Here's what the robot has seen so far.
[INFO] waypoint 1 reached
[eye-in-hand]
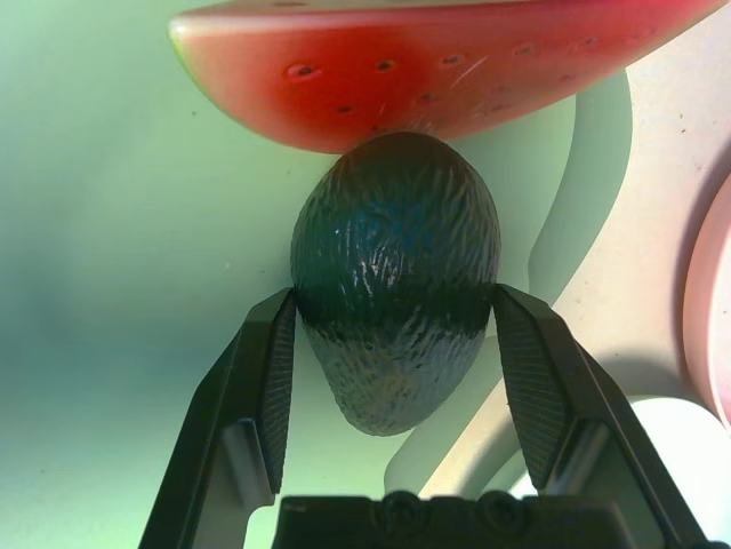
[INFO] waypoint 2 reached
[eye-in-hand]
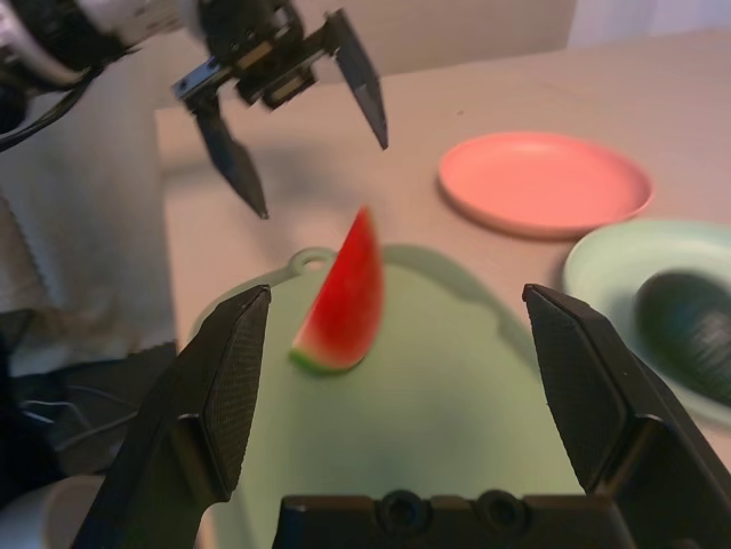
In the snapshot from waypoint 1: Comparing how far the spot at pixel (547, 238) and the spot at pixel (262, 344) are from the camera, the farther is the spot at pixel (547, 238).
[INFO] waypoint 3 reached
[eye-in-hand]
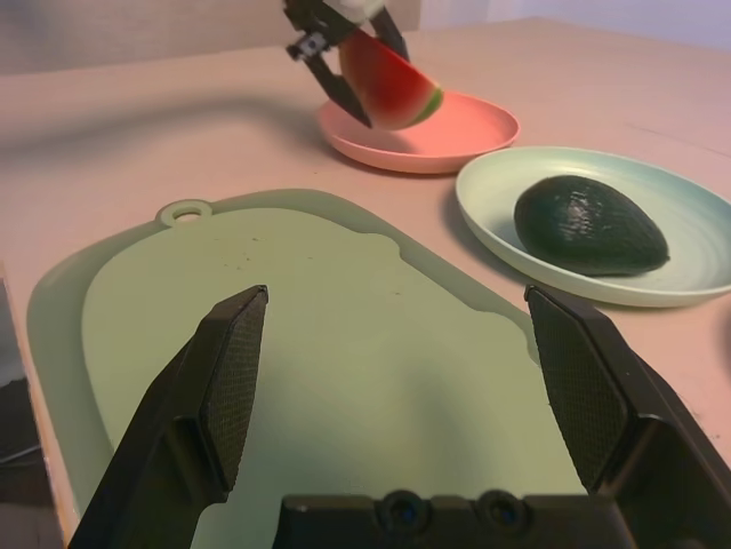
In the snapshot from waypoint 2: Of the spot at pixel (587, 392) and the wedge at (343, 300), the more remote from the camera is the wedge at (343, 300).
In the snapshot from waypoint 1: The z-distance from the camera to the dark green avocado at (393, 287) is 0.104m.
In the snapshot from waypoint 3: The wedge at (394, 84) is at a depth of 0.354m.
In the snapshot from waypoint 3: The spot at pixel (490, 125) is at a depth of 0.442m.
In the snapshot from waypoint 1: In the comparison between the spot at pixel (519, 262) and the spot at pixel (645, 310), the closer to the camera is the spot at pixel (519, 262).
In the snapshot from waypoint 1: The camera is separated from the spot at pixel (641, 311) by 0.198m.
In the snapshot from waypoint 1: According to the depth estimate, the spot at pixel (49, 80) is 0.114m from the camera.
